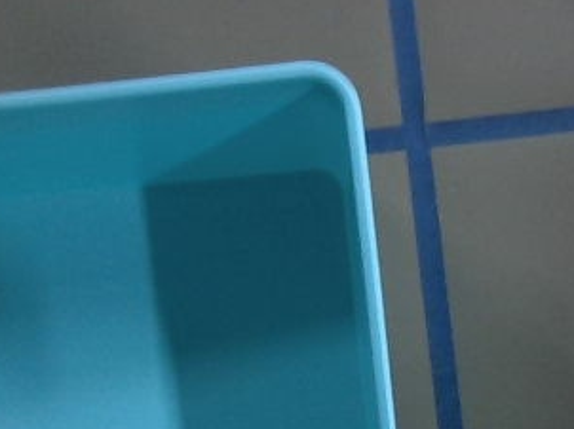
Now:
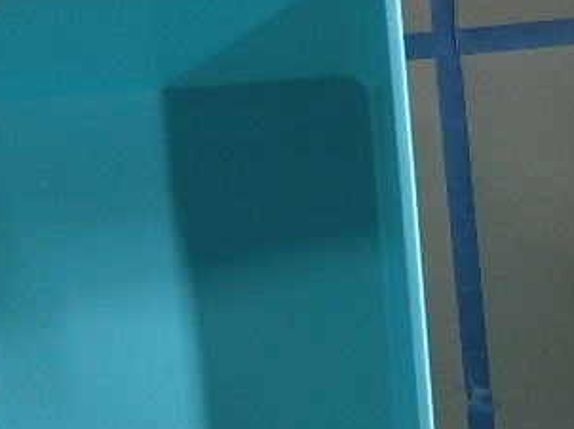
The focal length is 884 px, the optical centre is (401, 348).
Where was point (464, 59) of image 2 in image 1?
[434, 151]
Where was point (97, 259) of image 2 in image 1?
[84, 349]
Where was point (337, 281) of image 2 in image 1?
[316, 367]
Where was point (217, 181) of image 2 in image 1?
[199, 272]
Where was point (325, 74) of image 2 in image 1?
[301, 169]
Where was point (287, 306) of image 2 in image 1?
[269, 391]
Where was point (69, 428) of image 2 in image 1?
out of view
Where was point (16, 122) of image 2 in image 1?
[3, 219]
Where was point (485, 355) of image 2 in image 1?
out of view
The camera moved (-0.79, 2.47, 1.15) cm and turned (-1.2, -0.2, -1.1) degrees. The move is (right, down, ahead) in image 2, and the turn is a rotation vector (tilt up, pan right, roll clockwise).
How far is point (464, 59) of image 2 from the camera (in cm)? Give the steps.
Match in image 1: (434, 151)
Lens distortion: small
With the camera's turn undone = (434, 151) rotated by (1.2, 0.2, 1.1) degrees = (441, 132)
Shift in y = 132 - 59 = 73 px
Pixels from centre = 132 - 348 = -216 px
Depth = (focal length * move down - pixels from centre * move ahead) / shift = (884 * 2.47 - (-216) * 1.15) / 73 = (2183.48 - (-248.4)) / 73 = 2431.88 / 73 = 33.3 cm
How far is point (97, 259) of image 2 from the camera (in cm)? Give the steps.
Match in image 1: (84, 349)
Lens distortion: small
With the camera's turn undone = (84, 349) rotated by (1.2, 0.2, 1.1) degrees = (88, 324)
Shift in y = 324 - 259 = 65 px
Pixels from centre = 324 - 348 = -24 px
Depth = (focal length * move down - pixels from centre * move ahead) / shift = (884 * 2.47 - (-24) * 1.15) / 65 = (2183.48 - (-27.6)) / 65 = 2211.08 / 65 = 34.0 cm
